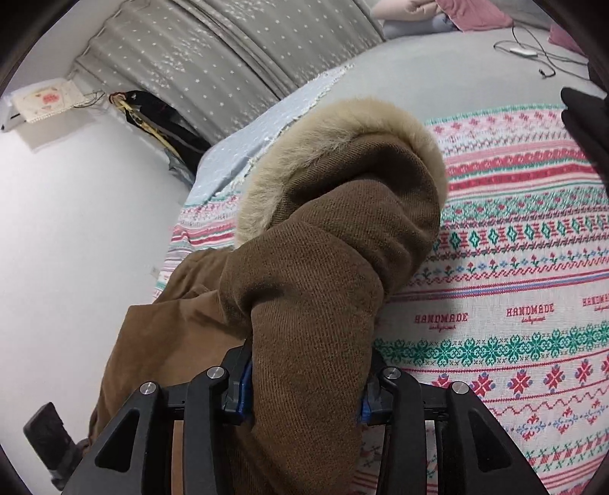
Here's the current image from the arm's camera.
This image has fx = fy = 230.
how far is it the surface at [415, 393] to the surface at [240, 447]
Give it in centimetres.
7.0

Can you estimate how far the surface at [177, 161] is from the surface at [489, 381] in centimetres?
246.3

how far is the surface at [281, 427] from the surface at [333, 171] in real life
Give it in centimetres.
10.5

How far away from the viewer does the surface at [415, 393] sit in centimetres?
6.6

Tell me the distance from the camera to the surface at [171, 123]. Give it in centimetres.
161.9

Find the depth of the surface at [281, 427]. Give it in centimetres.
6.8

